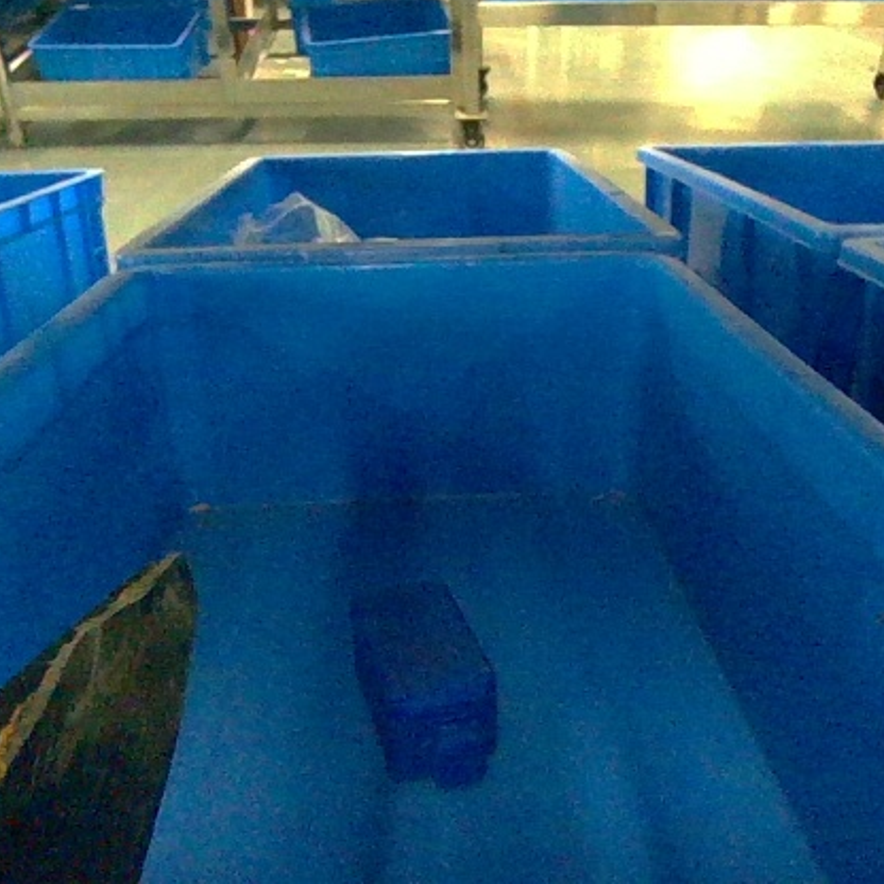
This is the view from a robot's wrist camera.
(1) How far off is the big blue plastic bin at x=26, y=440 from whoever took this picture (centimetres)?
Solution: 33.9 centimetres or so.
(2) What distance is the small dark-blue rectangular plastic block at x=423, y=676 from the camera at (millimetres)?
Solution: It's roughly 336 millimetres from the lens.
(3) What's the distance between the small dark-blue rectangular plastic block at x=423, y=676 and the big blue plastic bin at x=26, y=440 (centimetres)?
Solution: Estimated: 18.2 centimetres.
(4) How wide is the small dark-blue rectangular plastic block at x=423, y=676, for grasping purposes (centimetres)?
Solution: Probably around 5.4 centimetres.
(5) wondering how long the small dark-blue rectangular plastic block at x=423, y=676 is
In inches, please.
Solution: close to 3.3 inches
